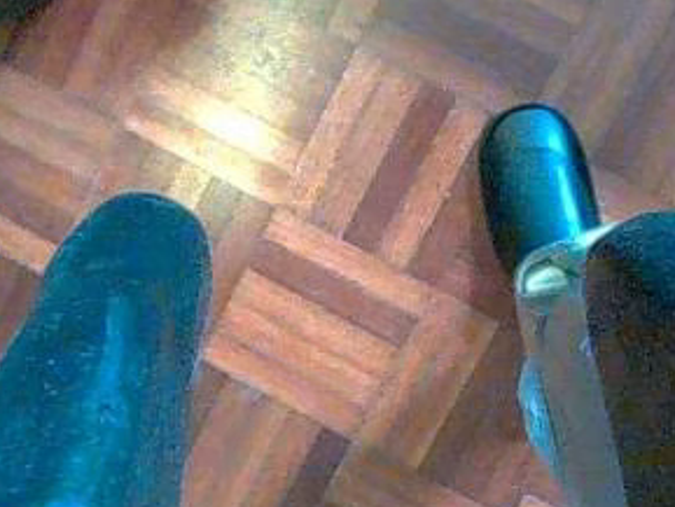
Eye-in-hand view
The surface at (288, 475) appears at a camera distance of 69.5 centimetres.
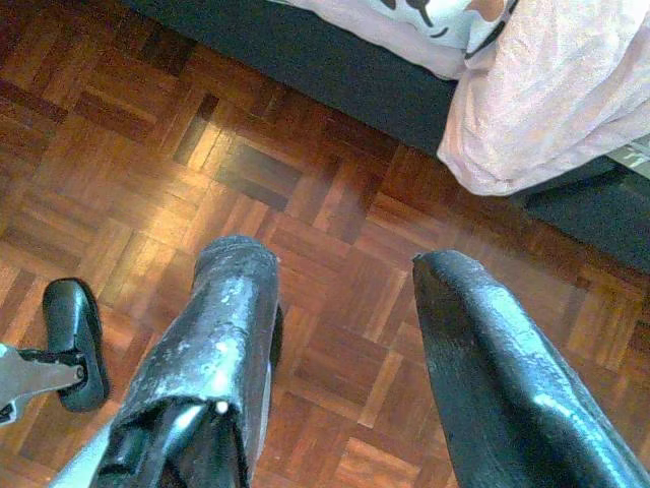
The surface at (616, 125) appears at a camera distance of 37.6 centimetres.
